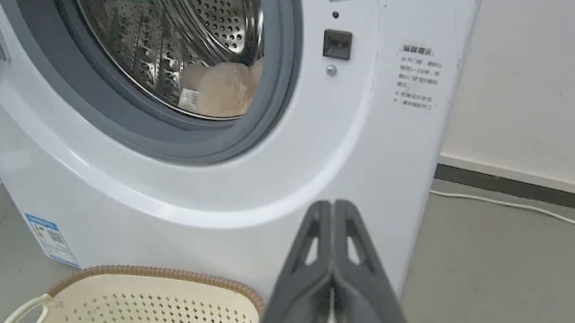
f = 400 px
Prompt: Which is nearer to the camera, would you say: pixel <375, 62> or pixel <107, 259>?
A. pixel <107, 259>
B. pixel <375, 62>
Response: B. pixel <375, 62>

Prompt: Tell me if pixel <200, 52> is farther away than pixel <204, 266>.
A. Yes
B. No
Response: A. Yes

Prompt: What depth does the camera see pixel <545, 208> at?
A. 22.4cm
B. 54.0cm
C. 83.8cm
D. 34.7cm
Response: C. 83.8cm

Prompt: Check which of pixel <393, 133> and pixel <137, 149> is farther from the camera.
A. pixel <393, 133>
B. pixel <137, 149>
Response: B. pixel <137, 149>

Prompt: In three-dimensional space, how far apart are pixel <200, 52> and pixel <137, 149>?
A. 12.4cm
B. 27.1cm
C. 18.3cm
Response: B. 27.1cm

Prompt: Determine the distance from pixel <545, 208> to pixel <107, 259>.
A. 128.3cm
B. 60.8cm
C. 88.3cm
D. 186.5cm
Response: C. 88.3cm

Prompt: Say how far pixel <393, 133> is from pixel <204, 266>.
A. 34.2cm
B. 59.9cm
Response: A. 34.2cm

